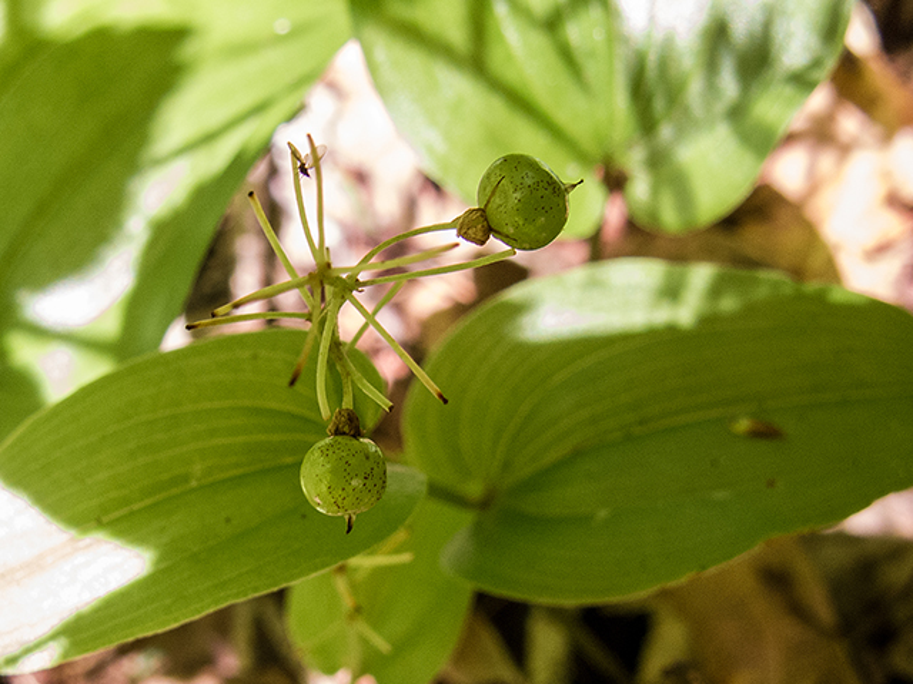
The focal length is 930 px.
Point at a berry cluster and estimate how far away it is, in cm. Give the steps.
Pixel: (330, 287)
Endpoints: (301, 486), (507, 156)
Size in the image = sqrt((507 - 301)^2 + (486 - 156)^2) = 389 px
Actual size: about 2.3 cm
Depth = focal length * actual size / size in the image = 930 * 2.3 / 389 = 5.5 cm
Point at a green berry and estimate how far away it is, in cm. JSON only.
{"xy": [524, 201], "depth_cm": 5.3}
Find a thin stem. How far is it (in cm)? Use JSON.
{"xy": [440, 270], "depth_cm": 5.2}
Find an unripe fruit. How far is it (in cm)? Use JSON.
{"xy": [344, 476], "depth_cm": 5.3}
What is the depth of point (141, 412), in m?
0.067
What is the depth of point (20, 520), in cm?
6.7
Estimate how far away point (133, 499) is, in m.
0.066
